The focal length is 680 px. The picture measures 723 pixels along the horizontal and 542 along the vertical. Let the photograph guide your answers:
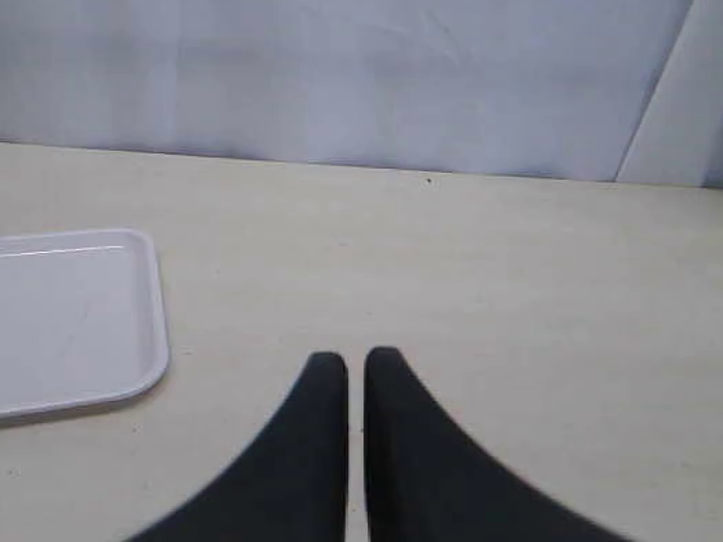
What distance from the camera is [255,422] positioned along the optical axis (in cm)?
39.6

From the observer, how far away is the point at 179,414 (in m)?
0.394

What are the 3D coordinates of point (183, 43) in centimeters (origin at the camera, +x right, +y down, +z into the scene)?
(-17.6, -22.4, 65.7)

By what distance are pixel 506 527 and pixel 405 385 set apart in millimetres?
38

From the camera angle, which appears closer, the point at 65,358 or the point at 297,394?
the point at 297,394

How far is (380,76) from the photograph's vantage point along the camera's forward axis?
68.9cm

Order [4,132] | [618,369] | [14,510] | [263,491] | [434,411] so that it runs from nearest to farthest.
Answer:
[263,491] → [434,411] → [14,510] → [618,369] → [4,132]

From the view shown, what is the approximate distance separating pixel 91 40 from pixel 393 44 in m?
0.295

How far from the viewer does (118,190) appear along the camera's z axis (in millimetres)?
629

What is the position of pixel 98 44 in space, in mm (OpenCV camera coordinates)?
(-257, -222, 652)

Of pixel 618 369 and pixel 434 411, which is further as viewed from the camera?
pixel 618 369

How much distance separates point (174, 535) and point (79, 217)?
0.566m

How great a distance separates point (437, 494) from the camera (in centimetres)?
7.2

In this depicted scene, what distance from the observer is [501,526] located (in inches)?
2.57

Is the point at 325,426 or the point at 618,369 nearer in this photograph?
the point at 325,426

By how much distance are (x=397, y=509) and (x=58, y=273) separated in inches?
19.13

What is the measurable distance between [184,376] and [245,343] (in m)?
0.050

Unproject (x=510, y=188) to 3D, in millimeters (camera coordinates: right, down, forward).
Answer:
(158, -87, 728)

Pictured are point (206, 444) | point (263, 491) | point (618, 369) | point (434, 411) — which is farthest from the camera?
point (618, 369)

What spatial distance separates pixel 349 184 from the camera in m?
0.695

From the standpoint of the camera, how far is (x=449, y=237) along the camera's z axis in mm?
621

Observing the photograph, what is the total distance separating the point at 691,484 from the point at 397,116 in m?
0.448

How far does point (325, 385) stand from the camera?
0.101m
